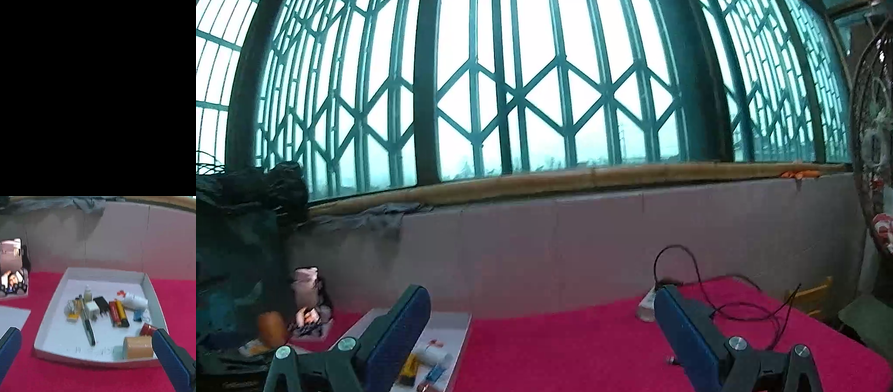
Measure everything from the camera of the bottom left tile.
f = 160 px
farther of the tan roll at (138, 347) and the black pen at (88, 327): black pen
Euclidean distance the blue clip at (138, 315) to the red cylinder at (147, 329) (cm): 6.6
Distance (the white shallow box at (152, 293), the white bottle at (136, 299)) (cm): 6.6
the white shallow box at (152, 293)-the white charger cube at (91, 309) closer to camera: white charger cube
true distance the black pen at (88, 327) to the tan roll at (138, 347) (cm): 12.2
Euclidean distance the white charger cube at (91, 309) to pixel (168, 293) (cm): 26.9
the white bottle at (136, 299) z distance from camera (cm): 38.3
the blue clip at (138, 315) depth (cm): 37.6
